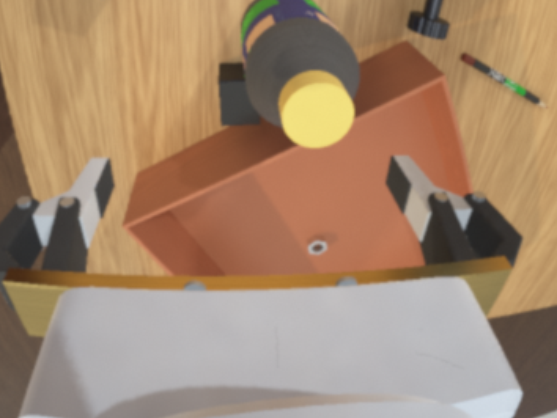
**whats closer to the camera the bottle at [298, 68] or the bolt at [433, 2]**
It's the bottle.

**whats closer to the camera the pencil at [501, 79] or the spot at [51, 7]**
It's the spot at [51, 7].

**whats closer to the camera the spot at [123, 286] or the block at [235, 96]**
It's the spot at [123, 286].

